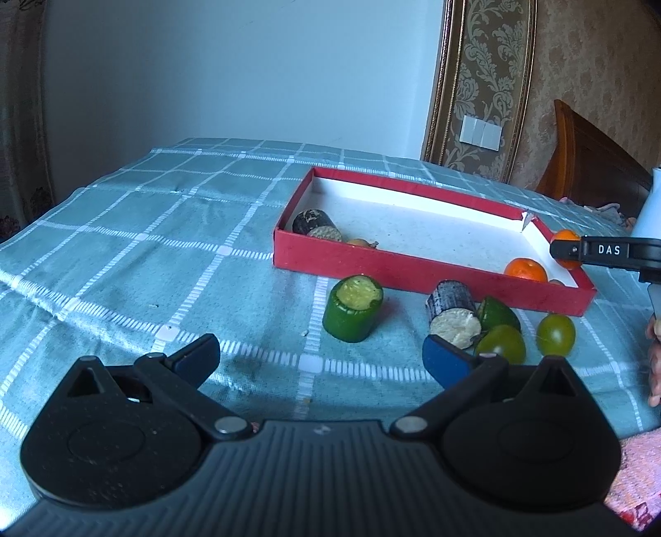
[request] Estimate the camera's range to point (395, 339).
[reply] The distance from the camera to point (395, 339) is 190mm.
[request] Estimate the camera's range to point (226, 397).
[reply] The distance from the camera to point (226, 397) is 140mm.
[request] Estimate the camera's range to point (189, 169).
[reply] The distance from the camera to point (189, 169) is 436mm.
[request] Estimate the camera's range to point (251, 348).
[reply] The distance from the camera to point (251, 348) is 170mm.
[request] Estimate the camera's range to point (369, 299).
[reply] The distance from the camera to point (369, 299) is 179mm.
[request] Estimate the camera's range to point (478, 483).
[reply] The distance from the camera to point (478, 483) is 39mm.
